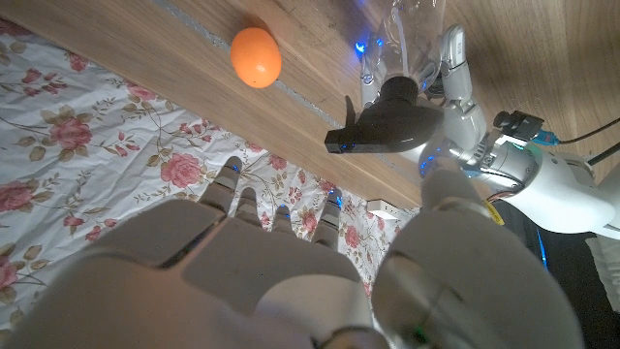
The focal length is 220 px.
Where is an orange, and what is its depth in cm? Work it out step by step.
Location: (255, 52)
Edge pixels: (234, 68), (277, 46)
Apparent span = sqrt((277 - 234)^2 + (68 - 46)^2) = 48 px
Actual span: about 6.9 cm
Distance from the camera = focal length * actual span / apparent span = 220 * 6.9 / 48 = 31.6 cm
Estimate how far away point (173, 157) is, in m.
0.508
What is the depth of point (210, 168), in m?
0.557
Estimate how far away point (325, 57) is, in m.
0.353
